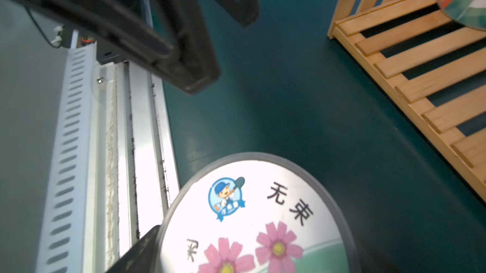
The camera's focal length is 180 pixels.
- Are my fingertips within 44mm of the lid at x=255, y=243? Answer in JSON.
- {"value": true}
